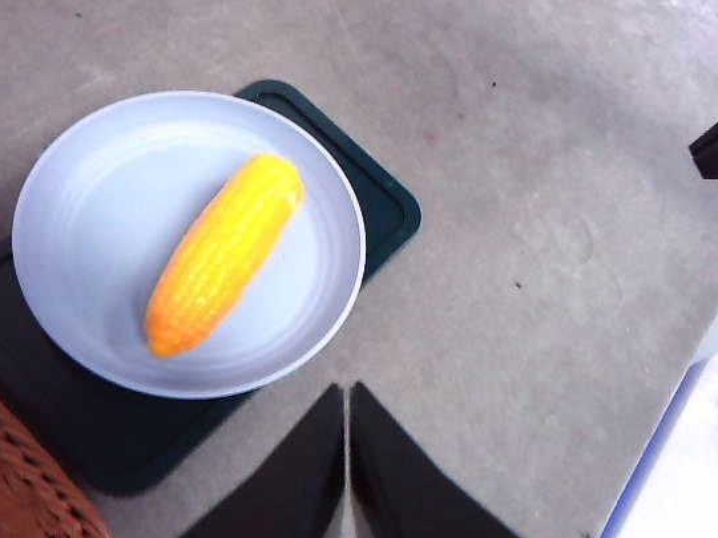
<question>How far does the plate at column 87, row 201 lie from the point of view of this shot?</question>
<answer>36.6 centimetres</answer>
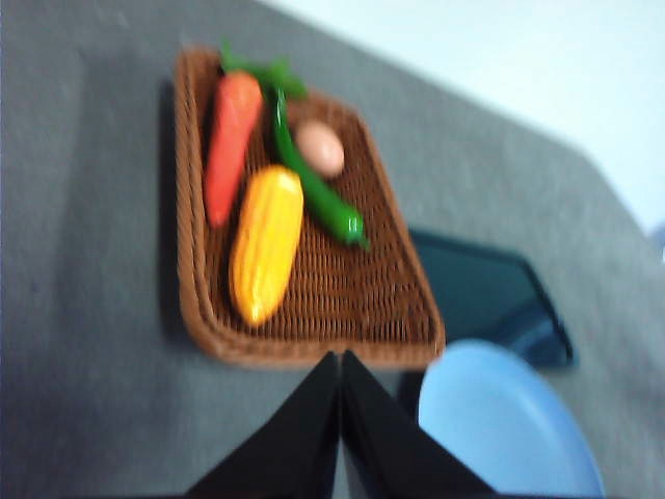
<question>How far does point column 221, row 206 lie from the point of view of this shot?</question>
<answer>35.7 centimetres</answer>
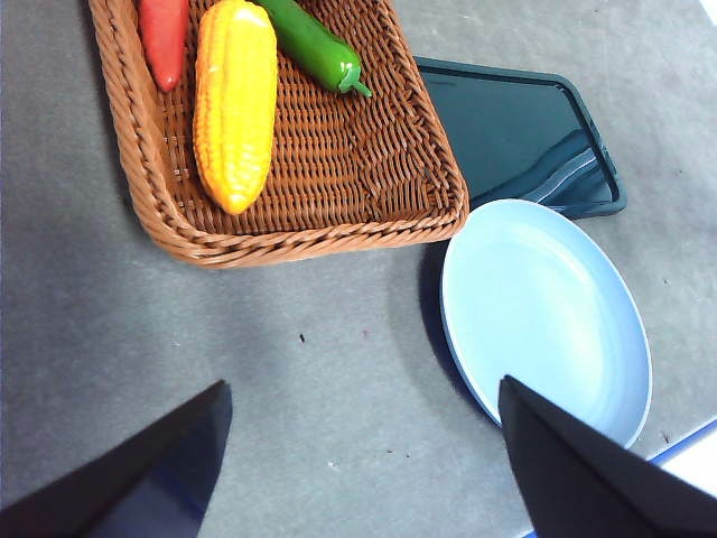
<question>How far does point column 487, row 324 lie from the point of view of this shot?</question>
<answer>37.4 centimetres</answer>
